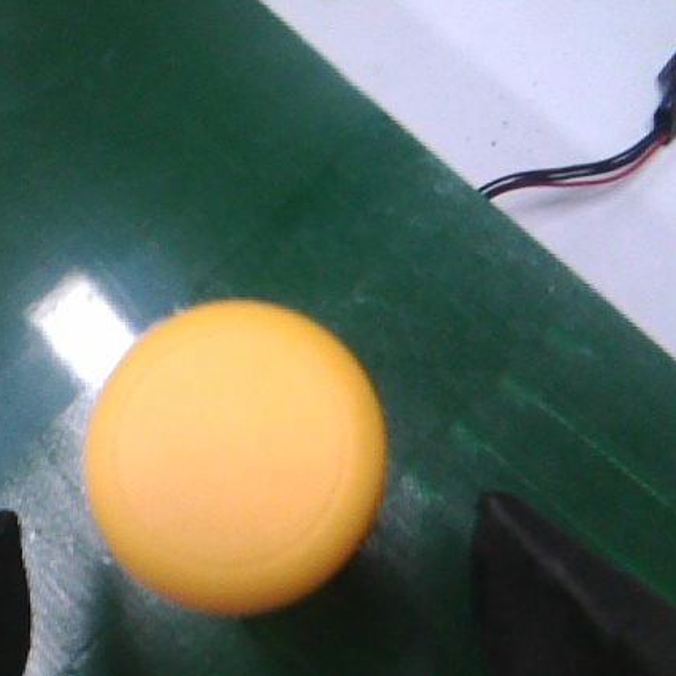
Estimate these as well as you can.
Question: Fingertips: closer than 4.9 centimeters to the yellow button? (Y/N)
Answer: Y

